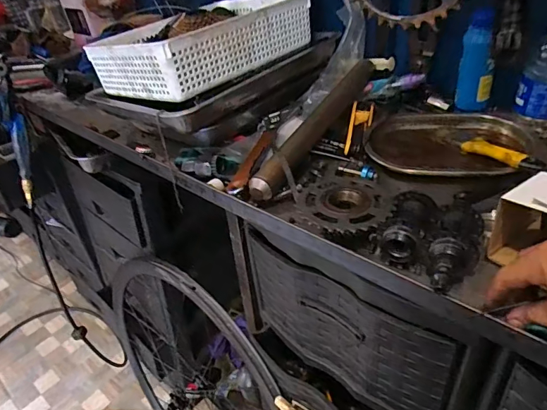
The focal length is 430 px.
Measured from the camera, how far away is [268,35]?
686 millimetres

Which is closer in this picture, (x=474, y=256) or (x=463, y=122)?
(x=474, y=256)

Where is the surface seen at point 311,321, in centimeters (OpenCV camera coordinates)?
(5.3, 16.1, 59.5)

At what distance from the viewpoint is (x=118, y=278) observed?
39.78 inches

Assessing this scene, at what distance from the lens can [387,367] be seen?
524 millimetres

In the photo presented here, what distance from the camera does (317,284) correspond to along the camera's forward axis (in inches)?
21.26

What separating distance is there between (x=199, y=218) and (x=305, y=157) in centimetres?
46.1

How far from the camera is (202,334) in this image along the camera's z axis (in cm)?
111.6

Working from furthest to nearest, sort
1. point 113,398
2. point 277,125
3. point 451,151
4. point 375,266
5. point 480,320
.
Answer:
point 113,398, point 277,125, point 451,151, point 375,266, point 480,320

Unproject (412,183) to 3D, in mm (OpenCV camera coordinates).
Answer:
(190, -30, 599)

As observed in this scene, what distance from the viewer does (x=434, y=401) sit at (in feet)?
1.68

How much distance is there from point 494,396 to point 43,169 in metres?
1.07

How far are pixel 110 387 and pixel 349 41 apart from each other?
119.1 centimetres

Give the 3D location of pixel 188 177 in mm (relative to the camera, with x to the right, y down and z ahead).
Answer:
(-120, -39, 603)

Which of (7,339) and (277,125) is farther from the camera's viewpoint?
(7,339)

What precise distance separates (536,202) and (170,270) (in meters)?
0.59

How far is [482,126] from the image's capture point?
63.9 centimetres

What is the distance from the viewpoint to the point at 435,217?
467 mm

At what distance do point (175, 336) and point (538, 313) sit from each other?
89.8 centimetres

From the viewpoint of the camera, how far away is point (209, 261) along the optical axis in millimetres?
1048

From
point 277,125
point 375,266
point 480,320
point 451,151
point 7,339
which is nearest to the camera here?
point 480,320

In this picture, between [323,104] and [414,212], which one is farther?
[323,104]

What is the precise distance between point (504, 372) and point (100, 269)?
1.09m
